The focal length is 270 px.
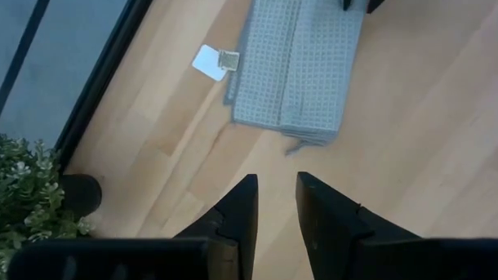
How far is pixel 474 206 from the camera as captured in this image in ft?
1.010

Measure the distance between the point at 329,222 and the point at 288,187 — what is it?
0.283 m

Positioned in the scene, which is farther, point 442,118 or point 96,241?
point 442,118

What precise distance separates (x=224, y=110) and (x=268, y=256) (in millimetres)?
208

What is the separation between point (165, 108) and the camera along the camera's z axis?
1.247 feet

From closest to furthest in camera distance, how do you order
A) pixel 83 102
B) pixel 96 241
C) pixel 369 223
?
pixel 96 241, pixel 369 223, pixel 83 102

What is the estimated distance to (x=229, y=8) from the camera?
358 mm

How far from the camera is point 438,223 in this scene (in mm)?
315

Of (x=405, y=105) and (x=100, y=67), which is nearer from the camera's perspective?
(x=405, y=105)

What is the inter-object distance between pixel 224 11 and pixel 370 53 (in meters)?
0.200

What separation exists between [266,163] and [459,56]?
26.2 cm

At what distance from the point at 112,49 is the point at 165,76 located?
0.086 metres

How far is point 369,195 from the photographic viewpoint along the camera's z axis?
1.083 ft

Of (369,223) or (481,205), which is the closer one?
(369,223)

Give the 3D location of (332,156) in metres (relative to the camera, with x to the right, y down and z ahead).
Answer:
(0.107, 0.021, 0.337)

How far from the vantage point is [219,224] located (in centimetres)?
6.5

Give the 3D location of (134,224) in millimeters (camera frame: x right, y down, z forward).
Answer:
(-173, 128, 395)

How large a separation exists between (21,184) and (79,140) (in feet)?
0.469

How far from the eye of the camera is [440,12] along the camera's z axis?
31.0 cm

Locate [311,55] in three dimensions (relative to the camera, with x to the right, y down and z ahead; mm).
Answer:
(80, -109, 338)

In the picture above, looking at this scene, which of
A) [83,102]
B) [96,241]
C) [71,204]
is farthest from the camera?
[83,102]

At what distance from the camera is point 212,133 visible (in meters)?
0.367

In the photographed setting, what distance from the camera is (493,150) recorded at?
11.92 inches
